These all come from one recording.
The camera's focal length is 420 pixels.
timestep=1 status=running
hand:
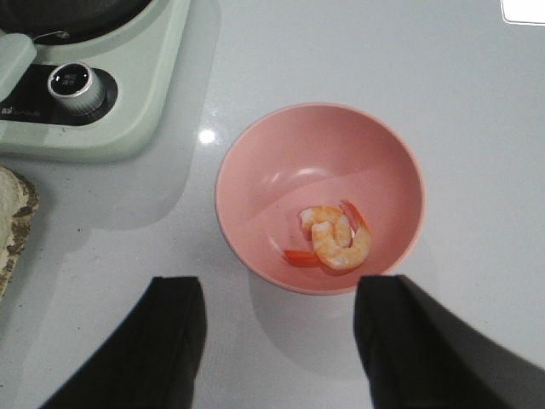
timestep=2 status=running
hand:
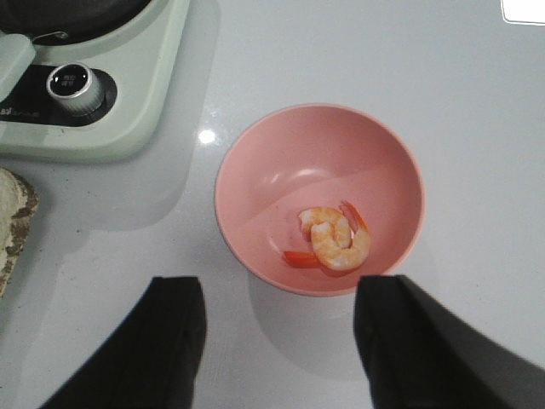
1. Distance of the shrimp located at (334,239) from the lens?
30 centimetres.
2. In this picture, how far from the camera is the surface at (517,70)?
37 centimetres.
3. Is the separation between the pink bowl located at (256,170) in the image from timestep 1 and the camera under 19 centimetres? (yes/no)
No.
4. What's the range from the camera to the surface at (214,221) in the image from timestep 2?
33 centimetres.
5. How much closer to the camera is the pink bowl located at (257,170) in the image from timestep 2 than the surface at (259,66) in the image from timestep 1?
8 centimetres.
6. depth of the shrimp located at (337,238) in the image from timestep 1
30 centimetres.
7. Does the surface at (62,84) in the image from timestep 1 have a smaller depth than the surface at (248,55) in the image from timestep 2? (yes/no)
Yes.
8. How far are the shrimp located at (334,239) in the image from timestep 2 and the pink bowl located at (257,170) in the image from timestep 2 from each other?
7 centimetres.
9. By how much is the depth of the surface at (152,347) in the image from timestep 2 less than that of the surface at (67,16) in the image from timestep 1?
24 centimetres.
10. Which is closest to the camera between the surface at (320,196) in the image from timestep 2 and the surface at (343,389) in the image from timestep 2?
The surface at (343,389) in the image from timestep 2.
